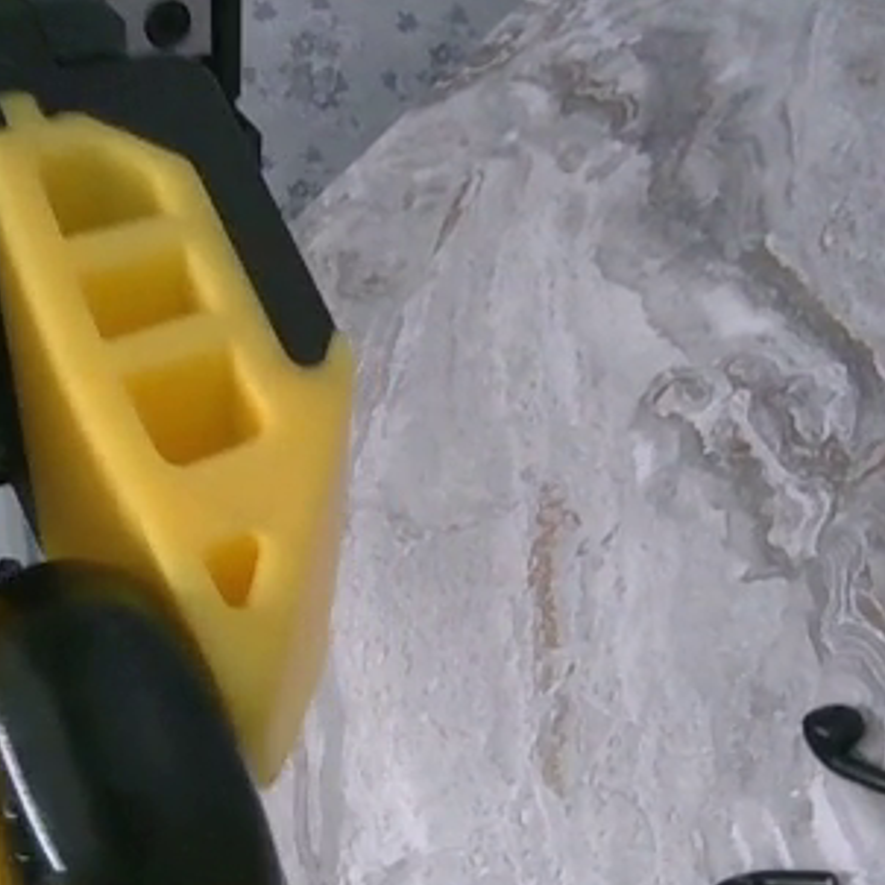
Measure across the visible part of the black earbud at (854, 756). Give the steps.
Actual size ≈ 2.7 cm
Opposite edges: (818, 709), (882, 793)
Size in the image = √((882 − 818)² + (793 − 709)²) = 106 px
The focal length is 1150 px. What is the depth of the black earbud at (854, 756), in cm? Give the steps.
Depth = focal length × actual size ÷ size in the image = 1150 × 2.7 ÷ 106 = 29.3 cm
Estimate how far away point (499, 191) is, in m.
0.544
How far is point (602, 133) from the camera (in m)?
0.514
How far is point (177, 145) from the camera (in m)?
0.125
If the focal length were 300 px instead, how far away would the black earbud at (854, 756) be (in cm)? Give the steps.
Depth = focal length × actual size ÷ size in the image = 300 × 2.7 ÷ 106 = 7.6 cm
